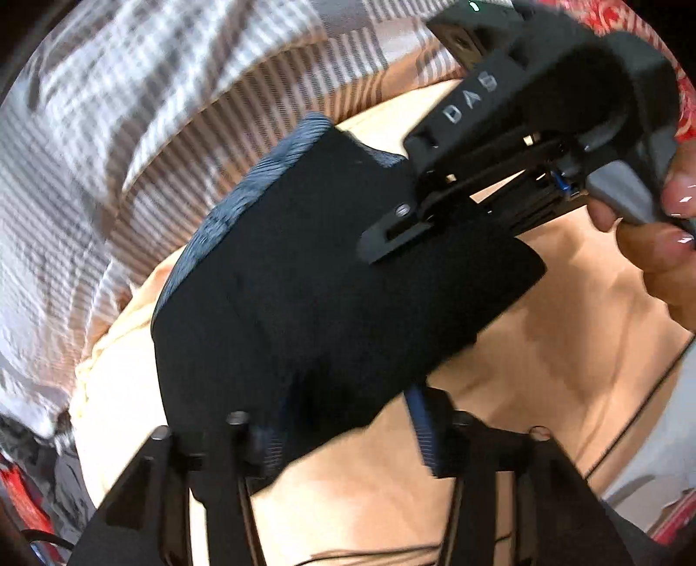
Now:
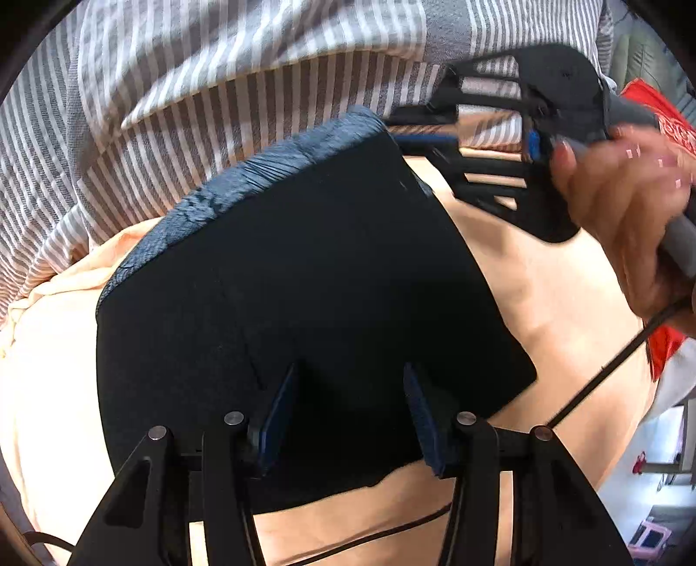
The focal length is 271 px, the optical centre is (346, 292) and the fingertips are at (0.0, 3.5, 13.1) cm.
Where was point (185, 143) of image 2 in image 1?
[178, 183]
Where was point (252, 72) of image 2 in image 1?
[201, 110]
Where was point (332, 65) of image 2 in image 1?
[259, 77]
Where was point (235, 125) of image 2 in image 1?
[210, 153]
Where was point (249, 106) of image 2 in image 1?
[214, 135]
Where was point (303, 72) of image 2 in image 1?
[240, 92]
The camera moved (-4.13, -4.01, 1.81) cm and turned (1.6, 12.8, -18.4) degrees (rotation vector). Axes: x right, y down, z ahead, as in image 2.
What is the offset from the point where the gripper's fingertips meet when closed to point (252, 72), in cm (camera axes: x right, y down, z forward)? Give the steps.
In image 1: (201, 110)
Lens distortion: large, but it has little effect on this depth
Corrected for the turn = (201, 110) rotated by (-1.6, -12.8, 18.4) degrees = (193, 48)
Shift in x = 193 - 252 = -59 px
Pixels from centre = 193 - 346 = -153 px
Depth = (focal length × move right - pixels from centre × move ahead) / shift = (271 × (-4.13) - (-153) × 1.81) / (-59) = (-1119.23 - (-276.93)) / (-59) = -842.3 / (-59) = 14.3 cm
Right of the camera ≈ -7.1 cm
Down from the camera ≈ -16.6 cm
Offset = (right, down, depth) - fingertips = (-7.1, -16.6, 14.3) - (0.0, 3.5, 13.1) = (-7.1, -20.1, 1.2) cm
Between the fingers? no
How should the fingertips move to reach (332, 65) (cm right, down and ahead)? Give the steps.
In image 1: (259, 77)
Lens distortion: large, but it has little effect on this depth
Corrected for the turn = (259, 77) rotated by (-1.6, -12.8, 18.4) degrees = (269, 48)
Shift in x = 269 - 332 = -63 px
Pixels from centre = 269 - 346 = -77 px
Depth = (focal length × move right - pixels from centre × move ahead) / shift = (271 × (-4.13) - (-77) × 1.81) / (-63) = (-1119.23 - (-139.37)) / (-63) = -979.86 / (-63) = 15.6 cm
Right of the camera ≈ -1.1 cm
Down from the camera ≈ -17.8 cm
Offset = (right, down, depth) - fingertips = (-1.1, -17.8, 15.6) - (0.0, 3.5, 13.1) = (-1.1, -21.3, 2.5) cm
Between the fingers? no
